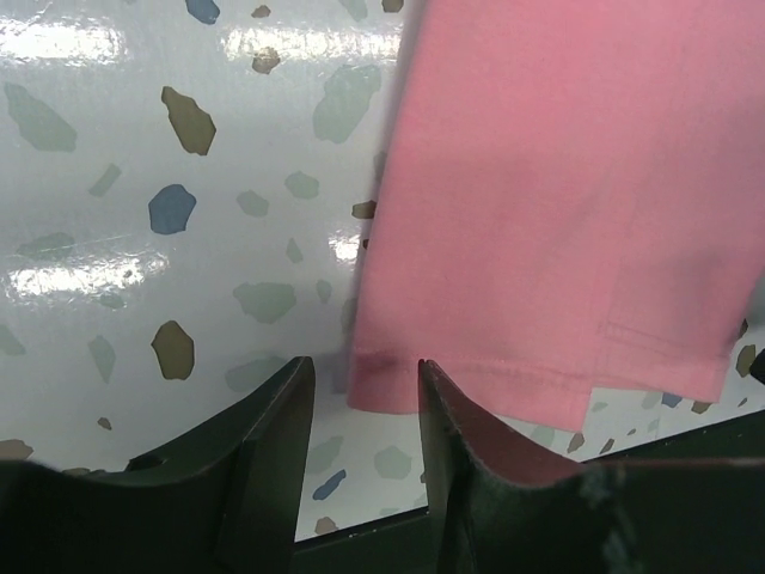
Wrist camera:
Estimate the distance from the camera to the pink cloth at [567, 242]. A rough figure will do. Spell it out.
Eighteen centimetres.
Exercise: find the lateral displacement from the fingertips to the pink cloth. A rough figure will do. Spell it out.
Right eight centimetres.
